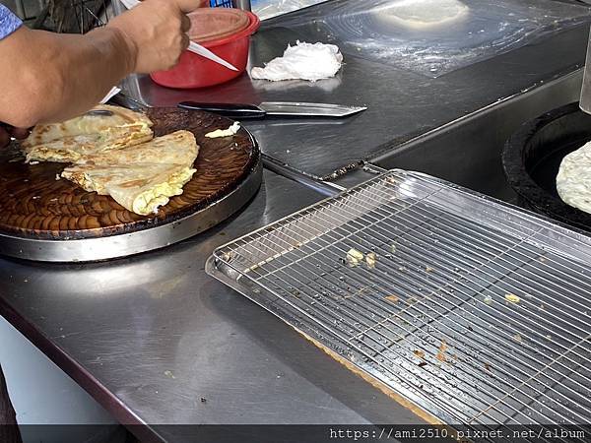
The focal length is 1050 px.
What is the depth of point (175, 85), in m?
1.745
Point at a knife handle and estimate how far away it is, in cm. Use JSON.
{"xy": [226, 109], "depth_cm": 158.8}
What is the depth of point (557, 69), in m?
1.730
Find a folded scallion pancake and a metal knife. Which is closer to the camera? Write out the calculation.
Folded scallion pancake: at (140, 171), depth ≈ 137.6 cm
Metal knife: at (273, 109), depth ≈ 162.1 cm
Comparison: 137.6 < 162.1
Closer to the camera: folded scallion pancake
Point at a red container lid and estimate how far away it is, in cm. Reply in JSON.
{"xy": [217, 24], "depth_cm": 176.4}
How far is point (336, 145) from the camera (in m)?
1.531
